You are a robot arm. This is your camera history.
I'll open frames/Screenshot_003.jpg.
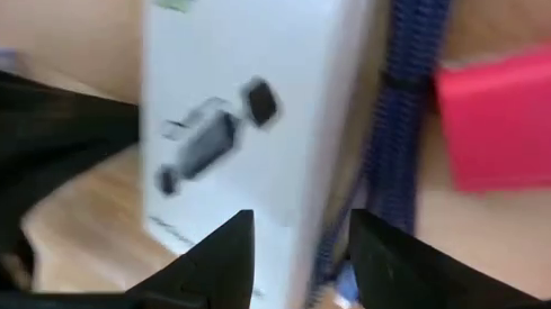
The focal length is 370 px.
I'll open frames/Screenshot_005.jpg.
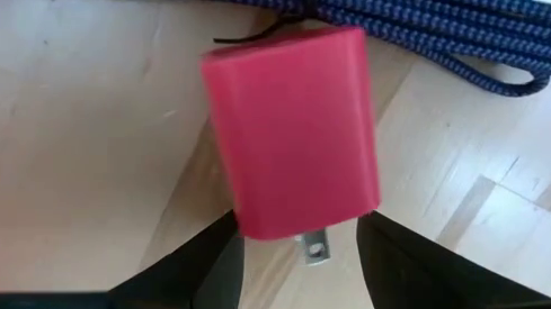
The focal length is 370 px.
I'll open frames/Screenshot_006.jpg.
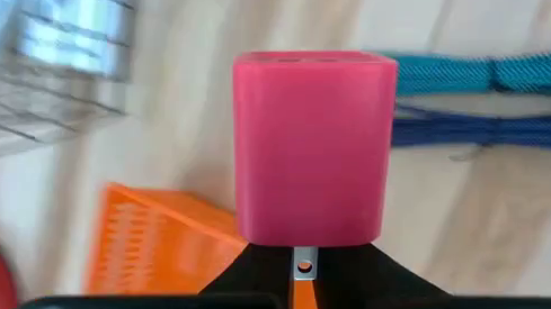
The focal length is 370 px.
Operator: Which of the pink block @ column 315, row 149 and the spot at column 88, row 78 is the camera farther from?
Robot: spot at column 88, row 78
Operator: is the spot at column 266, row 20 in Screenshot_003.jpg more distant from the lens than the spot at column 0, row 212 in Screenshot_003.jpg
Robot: no
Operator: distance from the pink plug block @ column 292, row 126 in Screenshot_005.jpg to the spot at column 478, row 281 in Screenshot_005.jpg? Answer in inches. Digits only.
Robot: 1.7
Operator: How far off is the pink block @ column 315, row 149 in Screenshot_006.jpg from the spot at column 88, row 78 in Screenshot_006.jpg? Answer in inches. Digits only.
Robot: 10.6
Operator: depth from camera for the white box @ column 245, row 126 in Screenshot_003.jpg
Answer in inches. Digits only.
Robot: 4.6
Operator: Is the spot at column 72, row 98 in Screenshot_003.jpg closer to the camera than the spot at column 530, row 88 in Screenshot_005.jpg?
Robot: no
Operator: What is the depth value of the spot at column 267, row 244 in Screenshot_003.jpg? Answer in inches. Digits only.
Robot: 4.9
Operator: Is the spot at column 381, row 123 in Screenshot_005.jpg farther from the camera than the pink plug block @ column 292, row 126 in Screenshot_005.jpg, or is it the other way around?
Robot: spot at column 381, row 123 in Screenshot_005.jpg
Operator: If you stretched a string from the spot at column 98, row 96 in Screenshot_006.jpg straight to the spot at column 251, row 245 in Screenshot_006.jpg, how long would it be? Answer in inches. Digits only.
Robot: 10.0
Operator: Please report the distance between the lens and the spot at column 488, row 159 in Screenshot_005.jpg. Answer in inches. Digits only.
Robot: 4.9
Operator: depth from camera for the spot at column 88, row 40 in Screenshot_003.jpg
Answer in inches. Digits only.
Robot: 6.8
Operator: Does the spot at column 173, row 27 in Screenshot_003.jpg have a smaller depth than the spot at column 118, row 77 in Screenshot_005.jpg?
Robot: no
